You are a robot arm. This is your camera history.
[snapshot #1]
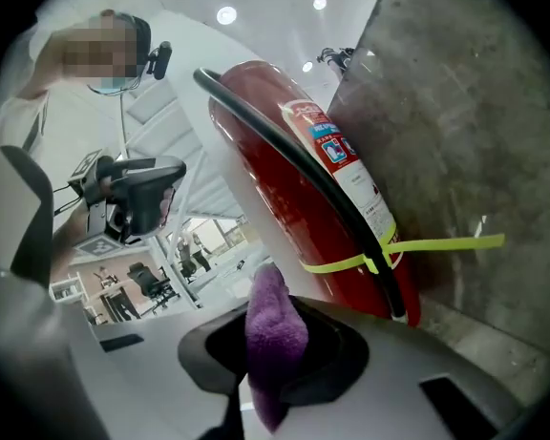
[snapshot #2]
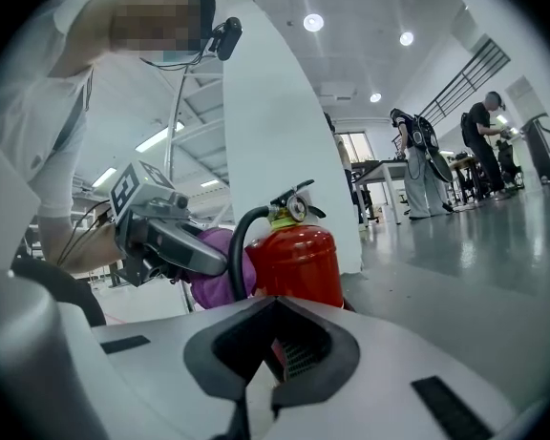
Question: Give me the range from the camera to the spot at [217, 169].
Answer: about 104.2 cm

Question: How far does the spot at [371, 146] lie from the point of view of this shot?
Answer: about 456.5 cm

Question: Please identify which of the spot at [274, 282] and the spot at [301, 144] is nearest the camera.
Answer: the spot at [274, 282]

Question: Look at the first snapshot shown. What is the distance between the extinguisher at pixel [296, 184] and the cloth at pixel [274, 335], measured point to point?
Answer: about 10.8 cm

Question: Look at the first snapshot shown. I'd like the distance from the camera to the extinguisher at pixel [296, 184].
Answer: about 12.0 cm

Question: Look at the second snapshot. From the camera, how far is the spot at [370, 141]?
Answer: about 459.6 cm

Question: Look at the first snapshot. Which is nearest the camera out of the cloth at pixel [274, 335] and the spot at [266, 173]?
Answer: the cloth at pixel [274, 335]

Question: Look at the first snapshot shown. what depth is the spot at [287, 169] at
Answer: about 12.0 cm

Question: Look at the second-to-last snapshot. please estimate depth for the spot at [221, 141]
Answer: about 25.7 cm

